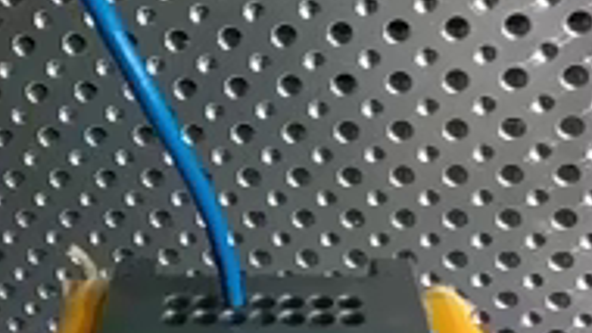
- Checking: how far is point x=391, y=79 from my camera right now? Use inches. No need to be exact. Answer in a sentence.
- As far as I can tell, point x=391, y=79 is 14in from the camera.
- Checking: how far is point x=269, y=35 from my camera right now? Use inches. No need to be exact. Answer in a sentence.
- As far as I can tell, point x=269, y=35 is 13in from the camera.
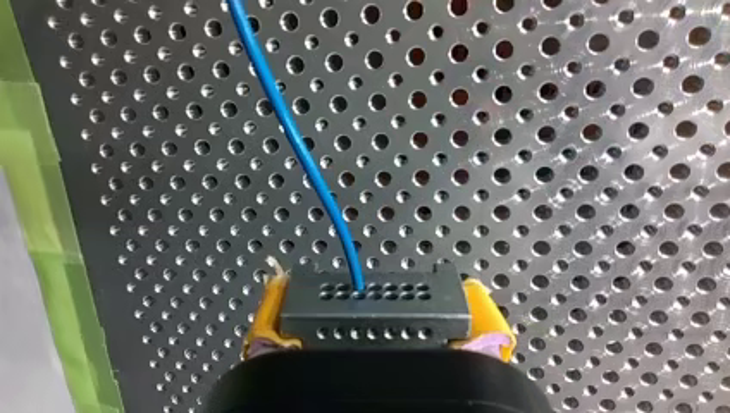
- Checking: how far is point x=395, y=186 from my camera right now? Use inches. No need to be exact. Answer in a sentence.
- As far as I can tell, point x=395, y=186 is 11in from the camera.
- Checking: how far is point x=235, y=52 from my camera right now? Use inches. No need to be exact. Answer in a sentence.
- As far as I can tell, point x=235, y=52 is 10in from the camera.
